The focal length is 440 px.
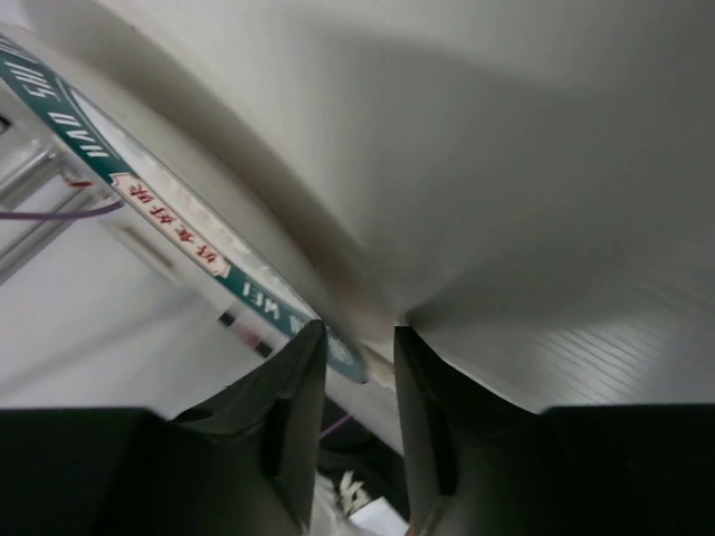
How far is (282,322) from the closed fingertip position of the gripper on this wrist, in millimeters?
107

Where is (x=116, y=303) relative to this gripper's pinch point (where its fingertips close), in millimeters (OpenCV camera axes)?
(-475, 36, 688)

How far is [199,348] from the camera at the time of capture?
91.5 cm

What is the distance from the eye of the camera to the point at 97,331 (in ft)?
2.74

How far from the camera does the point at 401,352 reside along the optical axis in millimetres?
126

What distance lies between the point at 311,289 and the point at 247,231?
0.03m

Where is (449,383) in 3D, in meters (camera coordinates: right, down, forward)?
(0.018, 0.024, 0.094)

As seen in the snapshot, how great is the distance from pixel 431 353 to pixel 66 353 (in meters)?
0.93

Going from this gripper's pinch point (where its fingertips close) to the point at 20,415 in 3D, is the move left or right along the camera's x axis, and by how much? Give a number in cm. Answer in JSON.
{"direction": "left", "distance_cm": 2.4}

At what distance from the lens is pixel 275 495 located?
76 millimetres

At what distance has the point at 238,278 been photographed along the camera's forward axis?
24.7 centimetres

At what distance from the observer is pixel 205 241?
24.1 cm

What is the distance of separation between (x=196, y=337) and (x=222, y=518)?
3.017 feet

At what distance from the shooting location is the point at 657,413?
0.03 m

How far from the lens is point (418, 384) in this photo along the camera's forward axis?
10.0 centimetres

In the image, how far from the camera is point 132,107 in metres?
0.11

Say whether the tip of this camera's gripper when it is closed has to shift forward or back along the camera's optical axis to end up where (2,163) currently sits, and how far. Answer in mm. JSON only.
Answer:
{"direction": "forward", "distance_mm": 271}

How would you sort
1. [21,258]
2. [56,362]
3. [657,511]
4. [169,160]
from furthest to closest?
[56,362], [21,258], [169,160], [657,511]

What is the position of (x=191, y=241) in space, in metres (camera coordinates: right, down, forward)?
(-0.096, -0.017, 0.242)

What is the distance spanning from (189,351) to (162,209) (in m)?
0.75

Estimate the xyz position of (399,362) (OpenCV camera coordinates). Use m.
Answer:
(0.010, 0.027, 0.132)

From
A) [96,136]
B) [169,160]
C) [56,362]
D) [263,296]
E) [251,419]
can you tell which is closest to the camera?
[251,419]

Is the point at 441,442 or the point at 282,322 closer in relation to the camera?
the point at 441,442

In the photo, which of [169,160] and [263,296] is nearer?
[169,160]

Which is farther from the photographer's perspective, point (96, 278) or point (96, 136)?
point (96, 278)

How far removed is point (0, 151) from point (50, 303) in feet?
1.54

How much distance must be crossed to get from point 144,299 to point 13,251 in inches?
8.73
